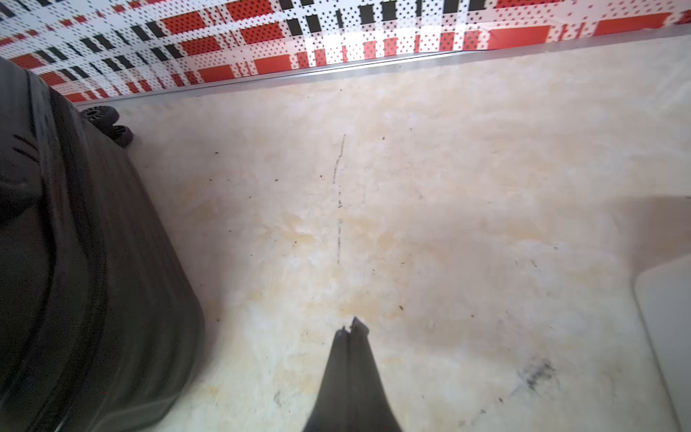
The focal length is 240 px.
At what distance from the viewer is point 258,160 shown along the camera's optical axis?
304 millimetres

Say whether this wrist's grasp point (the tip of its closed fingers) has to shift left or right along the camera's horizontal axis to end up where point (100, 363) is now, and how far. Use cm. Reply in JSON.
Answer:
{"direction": "left", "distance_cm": 13.0}

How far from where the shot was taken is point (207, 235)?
0.867 ft

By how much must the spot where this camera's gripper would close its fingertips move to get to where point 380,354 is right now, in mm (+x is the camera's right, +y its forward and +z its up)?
(26, 85, -47)

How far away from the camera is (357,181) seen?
10.07 inches

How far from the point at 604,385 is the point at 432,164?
190 millimetres

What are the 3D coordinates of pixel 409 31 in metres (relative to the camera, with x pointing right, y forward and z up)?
(0.088, 0.336, 0.236)

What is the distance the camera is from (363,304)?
7.80 inches

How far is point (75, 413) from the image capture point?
11.9 centimetres

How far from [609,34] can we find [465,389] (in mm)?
413

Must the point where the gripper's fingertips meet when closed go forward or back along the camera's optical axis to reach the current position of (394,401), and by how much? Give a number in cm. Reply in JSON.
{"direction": "forward", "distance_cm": 7.1}

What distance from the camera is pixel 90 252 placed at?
0.145m

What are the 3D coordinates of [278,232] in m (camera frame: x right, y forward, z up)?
(-0.068, 0.247, -0.018)

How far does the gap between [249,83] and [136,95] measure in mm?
255

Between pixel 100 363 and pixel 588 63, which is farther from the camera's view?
pixel 588 63

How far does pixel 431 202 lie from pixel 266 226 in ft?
0.548

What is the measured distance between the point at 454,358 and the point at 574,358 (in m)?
0.074

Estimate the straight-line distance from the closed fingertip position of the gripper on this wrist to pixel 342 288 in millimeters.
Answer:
113

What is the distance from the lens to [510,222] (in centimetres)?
20.6

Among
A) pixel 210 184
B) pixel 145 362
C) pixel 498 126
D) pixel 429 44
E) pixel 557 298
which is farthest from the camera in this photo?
pixel 429 44

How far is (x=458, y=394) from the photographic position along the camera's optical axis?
16.1cm

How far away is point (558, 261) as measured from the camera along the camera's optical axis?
0.606 ft

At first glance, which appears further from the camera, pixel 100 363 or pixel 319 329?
pixel 319 329

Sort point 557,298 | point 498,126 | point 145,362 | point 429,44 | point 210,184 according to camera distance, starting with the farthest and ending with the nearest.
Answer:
1. point 429,44
2. point 210,184
3. point 498,126
4. point 557,298
5. point 145,362

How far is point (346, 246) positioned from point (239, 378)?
131 mm

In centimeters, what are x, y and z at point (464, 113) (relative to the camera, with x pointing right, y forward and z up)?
(13.3, 27.2, 10.5)

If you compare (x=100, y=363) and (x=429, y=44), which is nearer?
(x=100, y=363)
